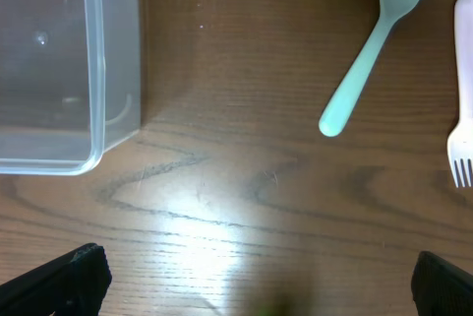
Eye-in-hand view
wrist cam up-down from the gripper's centerline to the container located at (43, 36) ... 2.1 inches up
wrist cam up-down from the gripper's centerline to the mint-green plastic spoon ... 3.0 inches up
jaw tips to the mint-green plastic spoon forward along the gripper's pointing direction ... 8.2 inches
hand lateral shift for the container located at (43, 36) ... 7.2 inches left
required lateral move for the mint-green plastic spoon ... right
